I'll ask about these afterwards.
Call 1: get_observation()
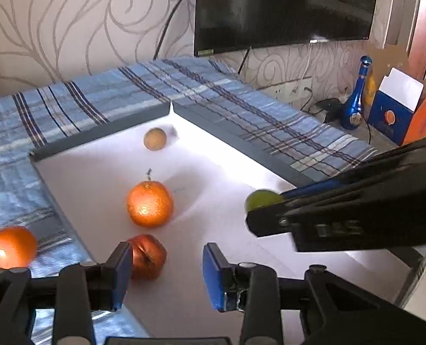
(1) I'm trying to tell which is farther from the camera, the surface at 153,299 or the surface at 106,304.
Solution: the surface at 153,299
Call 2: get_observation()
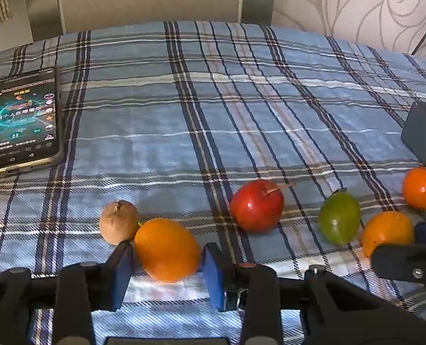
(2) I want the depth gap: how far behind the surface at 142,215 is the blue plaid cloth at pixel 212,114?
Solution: 8.5 cm
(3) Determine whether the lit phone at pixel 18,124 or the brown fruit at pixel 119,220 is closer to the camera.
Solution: the brown fruit
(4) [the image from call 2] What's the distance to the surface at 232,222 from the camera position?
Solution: 19.1 cm
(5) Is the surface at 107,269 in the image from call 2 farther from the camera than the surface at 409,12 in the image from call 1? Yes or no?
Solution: no
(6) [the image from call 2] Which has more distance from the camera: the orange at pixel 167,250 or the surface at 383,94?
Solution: the surface at 383,94
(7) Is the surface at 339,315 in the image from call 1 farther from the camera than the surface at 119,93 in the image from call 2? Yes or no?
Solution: no
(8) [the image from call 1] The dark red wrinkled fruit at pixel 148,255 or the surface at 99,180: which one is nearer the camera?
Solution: the dark red wrinkled fruit at pixel 148,255
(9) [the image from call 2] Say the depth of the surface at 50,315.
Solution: 12.8 cm
